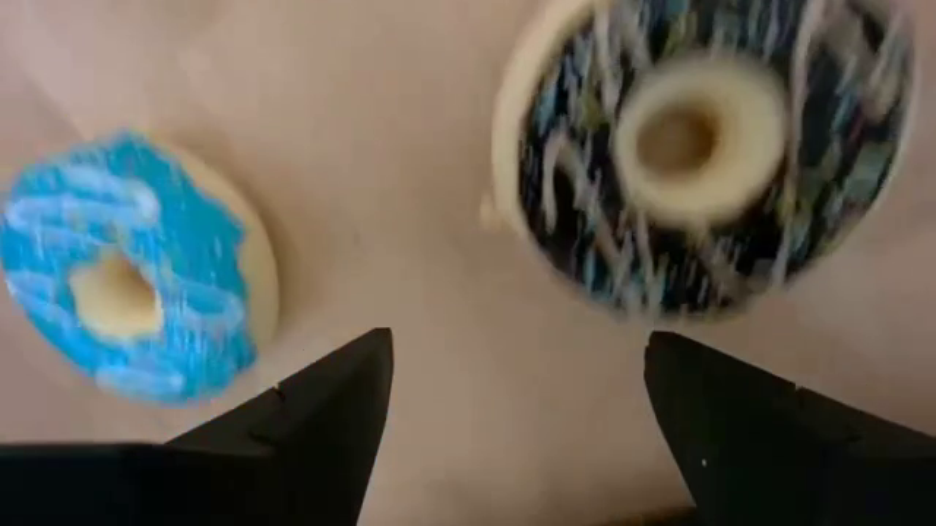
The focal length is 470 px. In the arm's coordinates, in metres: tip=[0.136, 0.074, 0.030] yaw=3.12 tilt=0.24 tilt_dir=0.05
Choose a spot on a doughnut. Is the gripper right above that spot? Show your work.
Doughnut: pixel (141, 263)
Spot straight below the gripper: (535, 280)
Gap right in the picture ≈ -0.107 m
Gap up in the picture ≈ 0.010 m
Picture right, in the arm's axes = (cos(yaw), sin(yaw)) = (cos(3.12), sin(3.12)) = (-1.000, 0.022)
Picture up, in the arm's axes = (-sin(yaw), cos(yaw)) = (-0.022, -1.000)
Move = gap right × picture right + gap up × picture up = -0.107 × (-1.000, 0.022) + 0.010 × (-0.022, -1.000) = (0.107, -0.012) m
New position = tip + move = (0.136, 0.074) + (0.107, -0.012) = (0.243, 0.062) m
Length of the move = √(0.107² + (-0.012)²) = 0.108 m
Lined up (within 0.02 m)? 0.108 ≥ 0.02, so no
